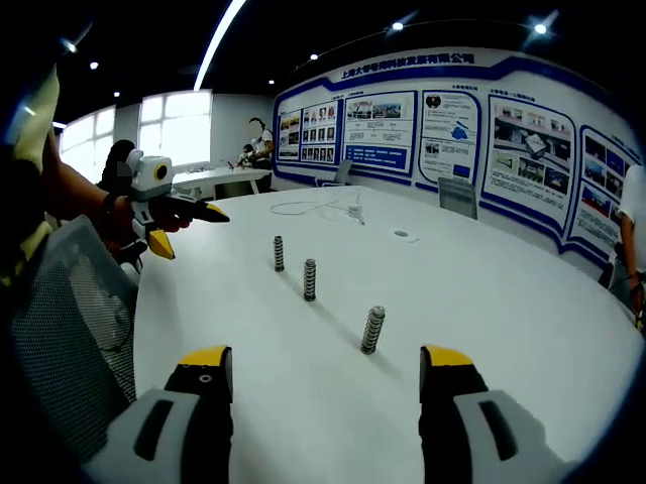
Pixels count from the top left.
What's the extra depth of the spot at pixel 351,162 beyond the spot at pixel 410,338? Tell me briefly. 92.7 inches.
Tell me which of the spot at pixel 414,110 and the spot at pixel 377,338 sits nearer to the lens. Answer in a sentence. That's the spot at pixel 377,338.
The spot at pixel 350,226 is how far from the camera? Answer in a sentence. That's 22.6 inches.
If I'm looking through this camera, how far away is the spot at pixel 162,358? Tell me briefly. Roughly 6.1 inches from the viewpoint.
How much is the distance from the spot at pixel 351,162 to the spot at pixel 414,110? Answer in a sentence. That's roughly 41.8 inches.
